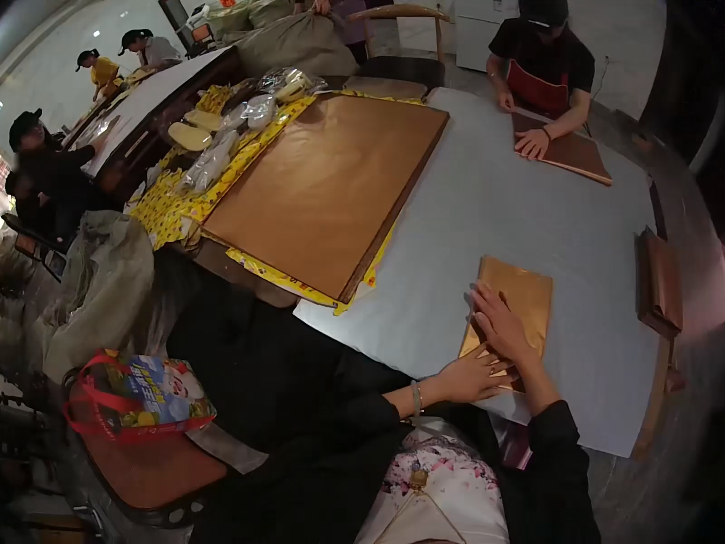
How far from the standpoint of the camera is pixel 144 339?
0.615 meters

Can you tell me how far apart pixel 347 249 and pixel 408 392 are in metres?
0.489

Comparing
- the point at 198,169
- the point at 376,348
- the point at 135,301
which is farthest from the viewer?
the point at 198,169

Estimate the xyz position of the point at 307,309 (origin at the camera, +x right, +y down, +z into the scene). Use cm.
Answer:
(-11.3, 7.9, 56.8)

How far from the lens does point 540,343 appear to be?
457mm

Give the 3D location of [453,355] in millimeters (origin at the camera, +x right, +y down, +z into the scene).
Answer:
(177, 157, 496)

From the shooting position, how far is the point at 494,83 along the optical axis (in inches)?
30.16

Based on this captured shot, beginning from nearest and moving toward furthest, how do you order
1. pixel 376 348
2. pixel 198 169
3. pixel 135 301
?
pixel 376 348 < pixel 135 301 < pixel 198 169

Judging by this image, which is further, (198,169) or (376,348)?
(198,169)

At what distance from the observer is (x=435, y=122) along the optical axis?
0.770 m

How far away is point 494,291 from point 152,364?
758 millimetres

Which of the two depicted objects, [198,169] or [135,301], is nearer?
[135,301]

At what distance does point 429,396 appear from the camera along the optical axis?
0.419 m

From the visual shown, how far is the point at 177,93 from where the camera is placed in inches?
33.84

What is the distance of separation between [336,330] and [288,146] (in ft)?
2.021

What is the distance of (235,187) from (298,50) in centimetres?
86.6

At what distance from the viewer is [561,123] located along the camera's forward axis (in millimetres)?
651

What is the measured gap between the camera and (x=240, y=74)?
110.8 cm

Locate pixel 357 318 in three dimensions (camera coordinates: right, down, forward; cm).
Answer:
(-0.9, 9.3, 54.7)

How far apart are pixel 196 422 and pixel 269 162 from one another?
759 mm

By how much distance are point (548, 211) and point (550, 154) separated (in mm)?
223

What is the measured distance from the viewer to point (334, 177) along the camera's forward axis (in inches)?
27.85
